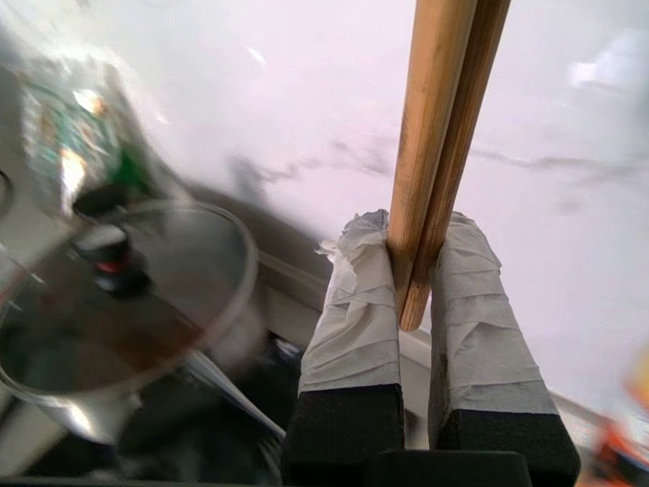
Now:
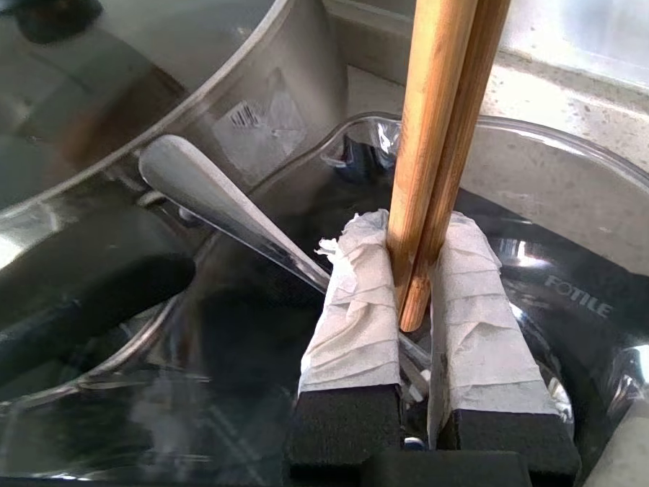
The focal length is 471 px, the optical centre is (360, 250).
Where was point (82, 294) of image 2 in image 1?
[168, 427]
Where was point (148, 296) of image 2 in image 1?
[190, 427]
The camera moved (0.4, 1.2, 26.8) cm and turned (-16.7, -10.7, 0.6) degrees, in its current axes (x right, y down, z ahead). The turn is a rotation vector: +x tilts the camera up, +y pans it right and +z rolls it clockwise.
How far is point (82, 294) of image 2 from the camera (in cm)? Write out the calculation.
Match in image 1: (168, 427)
Lens distortion: small
Corrected for the turn = (168, 427) rotated by (16.7, 10.7, -0.6) degrees = (274, 278)
Parallax in x = 274 - 82 = 192 px
Pixels from centre = 274 - 360 = -86 px
Depth = (focal length × move right - pixels from centre × move ahead) / parallax = (471 × 0.4 - (-86) × 26.8) / 192 = (188.4 - (-2304.8)) / 192 = 2493.2 / 192 = 13.0 cm
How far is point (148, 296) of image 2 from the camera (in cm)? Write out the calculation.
Match in image 1: (190, 427)
Lens distortion: small
Corrected for the turn = (190, 427) rotated by (16.7, 10.7, -0.6) degrees = (293, 278)
Parallax in x = 293 - 148 = 145 px
Pixels from centre = 293 - 360 = -67 px
Depth = (focal length × move right - pixels from centre × move ahead) / parallax = (471 × 0.4 - (-67) × 26.8) / 145 = (188.4 - (-1795.6)) / 145 = 1984 / 145 = 13.7 cm
